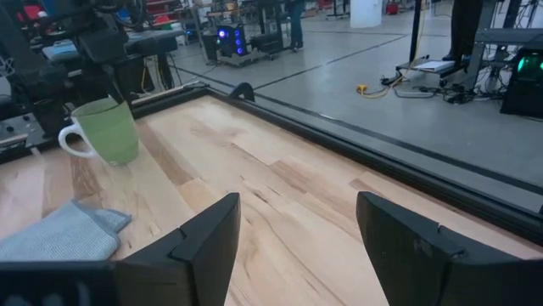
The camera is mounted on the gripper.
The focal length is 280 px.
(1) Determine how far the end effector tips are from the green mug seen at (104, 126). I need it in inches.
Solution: I estimate 17.6 inches.
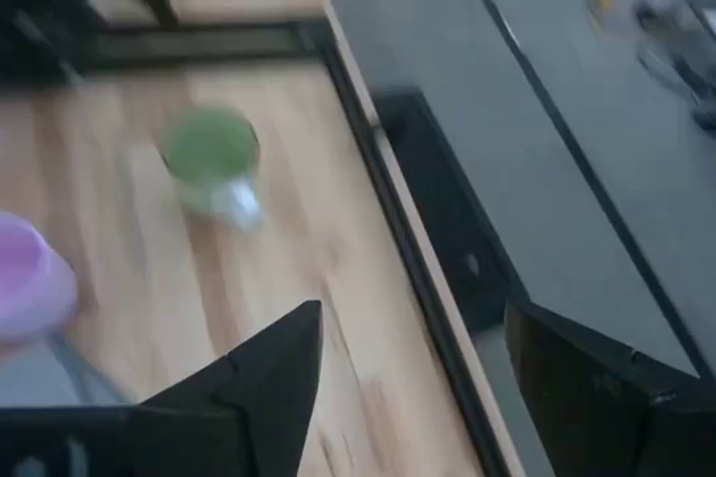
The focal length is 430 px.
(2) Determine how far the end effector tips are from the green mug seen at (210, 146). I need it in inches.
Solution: I estimate 13.8 inches.
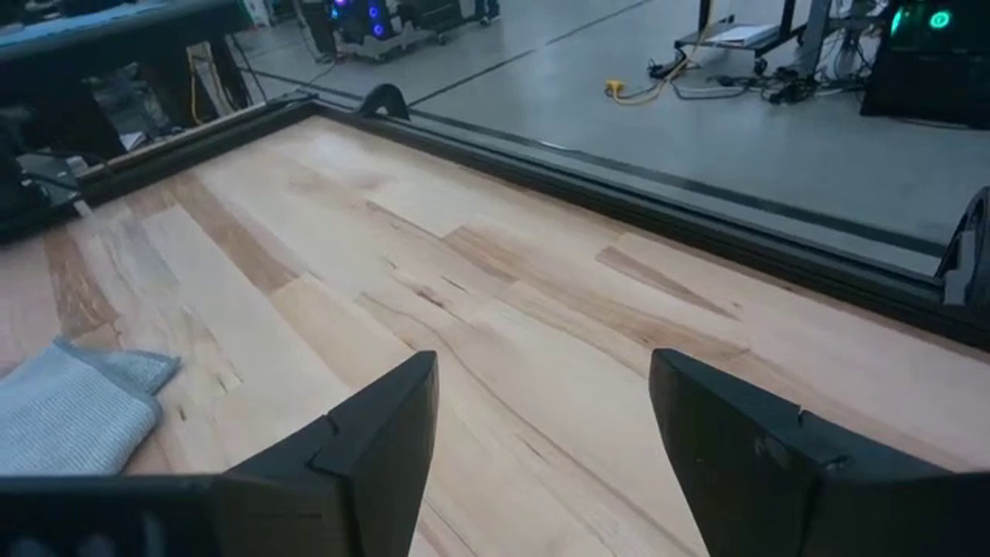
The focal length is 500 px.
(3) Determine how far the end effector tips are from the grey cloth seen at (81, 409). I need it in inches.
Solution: I estimate 13.1 inches.
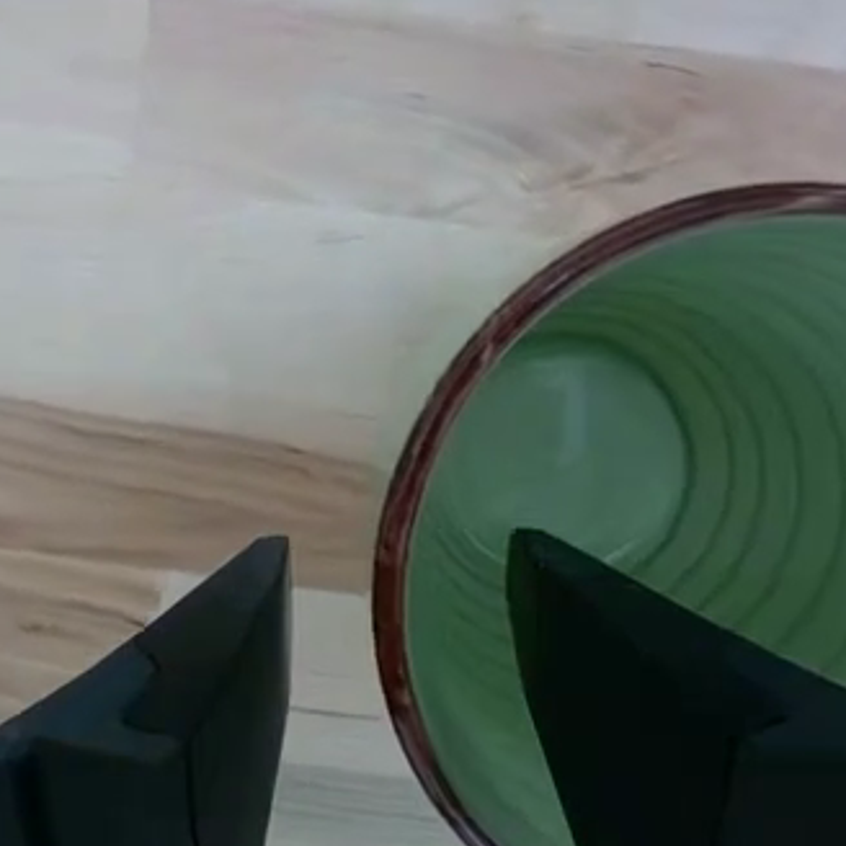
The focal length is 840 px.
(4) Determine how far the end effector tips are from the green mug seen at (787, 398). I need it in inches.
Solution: I estimate 3.3 inches.
